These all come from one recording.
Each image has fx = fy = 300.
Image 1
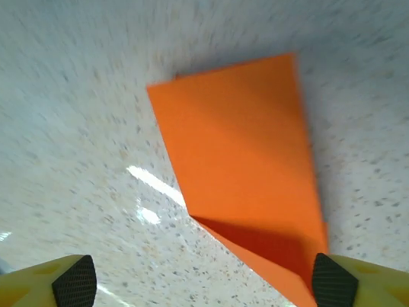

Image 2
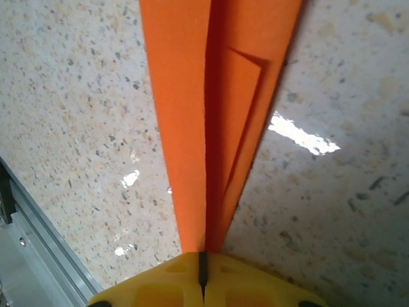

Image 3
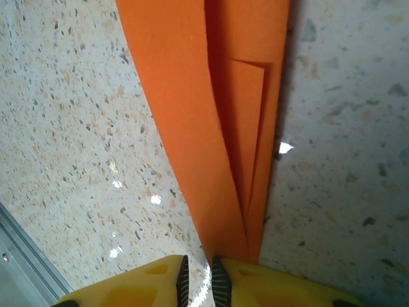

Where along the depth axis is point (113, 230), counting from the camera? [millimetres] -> 133 mm
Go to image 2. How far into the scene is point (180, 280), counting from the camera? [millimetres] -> 72 mm
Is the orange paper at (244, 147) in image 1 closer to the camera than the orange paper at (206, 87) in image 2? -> no
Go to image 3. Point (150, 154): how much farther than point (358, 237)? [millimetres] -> 36 mm
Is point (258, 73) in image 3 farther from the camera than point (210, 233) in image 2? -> no
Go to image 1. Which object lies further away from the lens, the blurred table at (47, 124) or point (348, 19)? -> the blurred table at (47, 124)
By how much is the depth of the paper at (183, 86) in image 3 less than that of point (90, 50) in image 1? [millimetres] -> 147 mm
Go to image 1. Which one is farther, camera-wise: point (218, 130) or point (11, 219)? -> point (11, 219)
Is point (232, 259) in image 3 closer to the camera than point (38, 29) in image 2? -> yes
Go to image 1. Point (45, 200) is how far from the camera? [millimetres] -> 256 mm
